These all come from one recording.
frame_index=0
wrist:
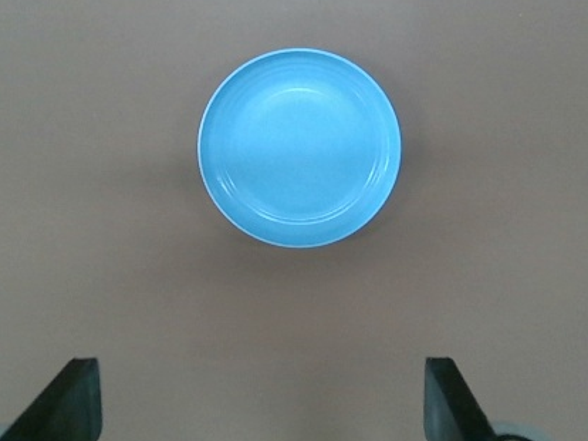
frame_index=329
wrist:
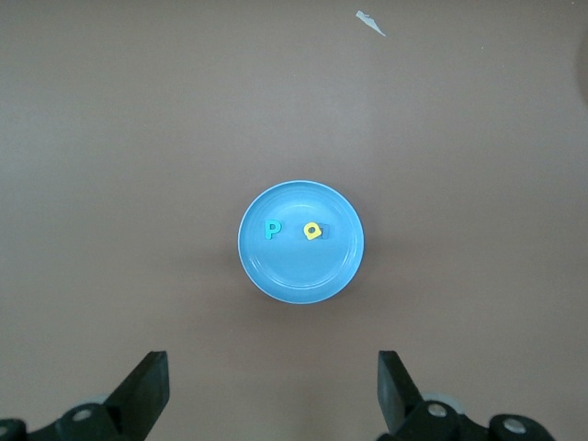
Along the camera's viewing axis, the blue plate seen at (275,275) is 581 mm out.
